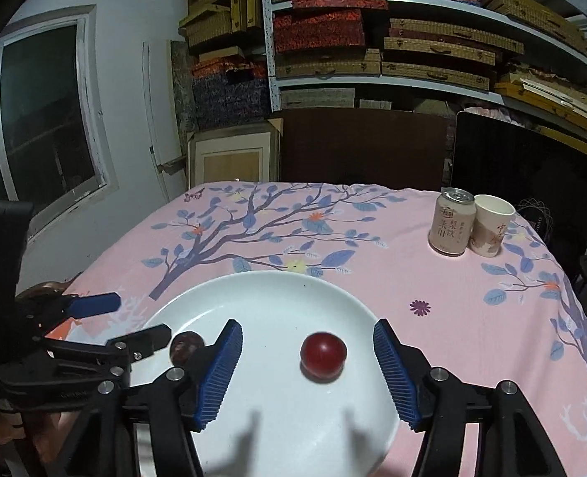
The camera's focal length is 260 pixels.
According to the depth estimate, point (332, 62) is 1.01 m from the camera.
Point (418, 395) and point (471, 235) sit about 0.38 m from each other.
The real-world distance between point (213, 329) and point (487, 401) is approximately 0.26 m.
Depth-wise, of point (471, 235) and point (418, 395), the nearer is point (418, 395).
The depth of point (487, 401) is 0.05 m.
